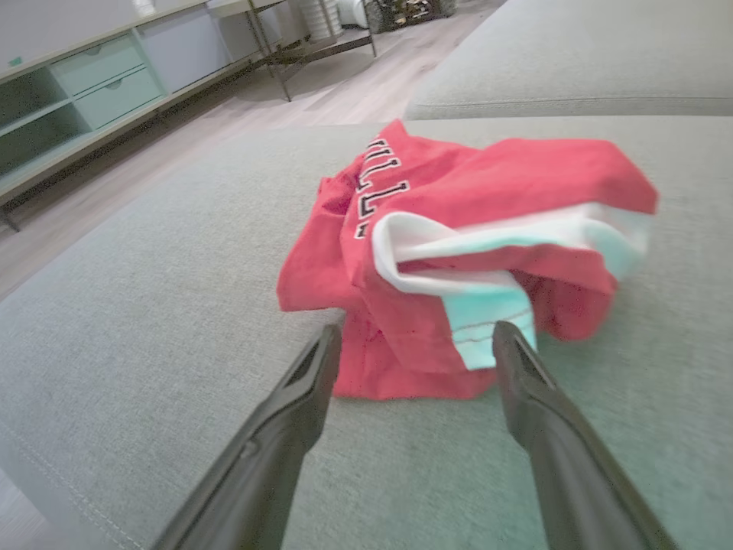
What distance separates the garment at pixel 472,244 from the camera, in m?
0.124
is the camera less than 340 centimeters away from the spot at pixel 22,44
Yes.
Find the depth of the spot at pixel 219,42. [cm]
239.5
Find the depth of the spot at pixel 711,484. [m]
0.116
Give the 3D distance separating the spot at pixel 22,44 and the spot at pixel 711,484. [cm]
257.7
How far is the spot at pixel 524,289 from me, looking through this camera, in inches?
5.5
